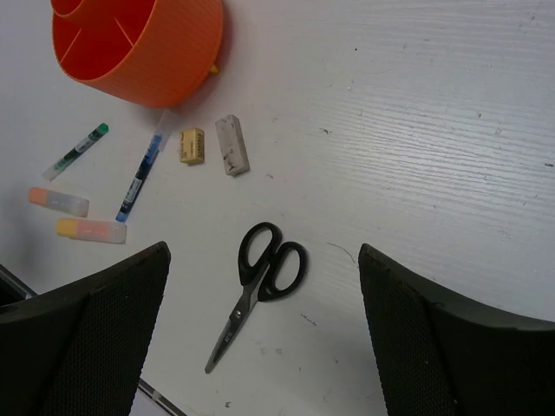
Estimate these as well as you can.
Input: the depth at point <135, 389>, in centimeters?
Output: 12
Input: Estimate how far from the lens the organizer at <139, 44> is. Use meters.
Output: 0.26
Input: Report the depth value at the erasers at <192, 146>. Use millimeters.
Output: 334
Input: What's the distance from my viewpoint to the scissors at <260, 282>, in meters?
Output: 0.30
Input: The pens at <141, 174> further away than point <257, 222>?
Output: Yes.
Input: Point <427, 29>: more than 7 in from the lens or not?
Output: Yes.
